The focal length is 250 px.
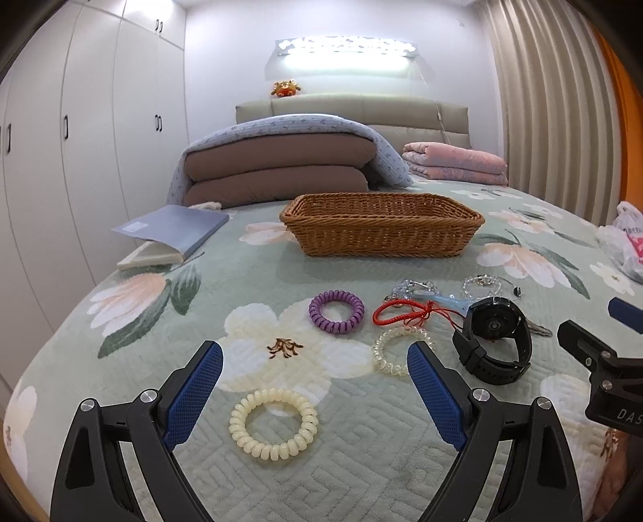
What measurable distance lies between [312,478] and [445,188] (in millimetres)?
1084

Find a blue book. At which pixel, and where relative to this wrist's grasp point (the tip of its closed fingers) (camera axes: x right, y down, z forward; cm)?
(172,231), offset (-28.7, -12.3, 29.8)

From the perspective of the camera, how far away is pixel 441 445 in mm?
108

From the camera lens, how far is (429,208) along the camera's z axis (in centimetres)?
43.5

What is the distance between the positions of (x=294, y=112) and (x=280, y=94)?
246 mm

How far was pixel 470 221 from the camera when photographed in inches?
10.78

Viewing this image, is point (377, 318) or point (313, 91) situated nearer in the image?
point (377, 318)

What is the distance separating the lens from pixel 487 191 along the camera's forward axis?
0.953 metres

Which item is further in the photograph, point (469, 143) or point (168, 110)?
point (469, 143)

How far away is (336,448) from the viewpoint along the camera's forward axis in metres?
0.119

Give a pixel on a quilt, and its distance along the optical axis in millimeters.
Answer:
(281,168), 733 millimeters

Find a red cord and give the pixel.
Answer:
(402, 315)

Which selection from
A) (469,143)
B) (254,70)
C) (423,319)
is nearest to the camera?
(423,319)

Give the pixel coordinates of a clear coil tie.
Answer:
[396, 349]

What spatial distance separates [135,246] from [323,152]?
1228 millimetres

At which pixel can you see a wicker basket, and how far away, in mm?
(381, 231), 306 mm

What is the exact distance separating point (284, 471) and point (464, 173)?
1.564 meters

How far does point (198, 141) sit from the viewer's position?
661 mm

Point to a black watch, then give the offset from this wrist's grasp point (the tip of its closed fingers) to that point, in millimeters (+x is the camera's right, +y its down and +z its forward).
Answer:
(494, 341), offset (158, 24, 43)

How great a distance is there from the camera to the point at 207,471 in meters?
0.103

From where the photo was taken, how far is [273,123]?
67.1cm

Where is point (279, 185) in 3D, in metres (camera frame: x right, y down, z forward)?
(-0.117, -0.280, 0.735)

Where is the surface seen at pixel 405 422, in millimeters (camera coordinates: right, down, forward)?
(55, 92, 128)
